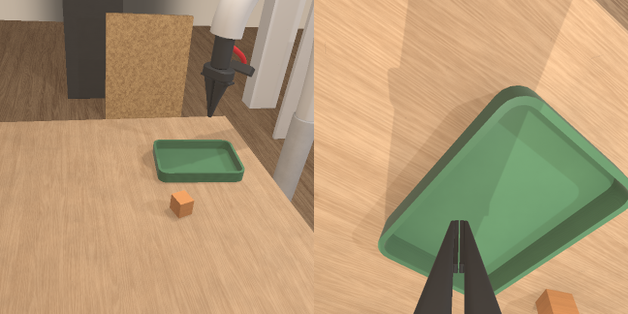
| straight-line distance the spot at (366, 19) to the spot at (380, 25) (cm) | 1.0 |
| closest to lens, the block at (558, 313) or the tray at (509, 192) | tray |
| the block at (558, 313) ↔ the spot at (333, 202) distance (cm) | 30.1 |
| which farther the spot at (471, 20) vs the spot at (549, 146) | spot at (549, 146) |
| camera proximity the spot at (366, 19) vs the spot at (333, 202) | spot at (366, 19) |
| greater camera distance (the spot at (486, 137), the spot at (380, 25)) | spot at (486, 137) |
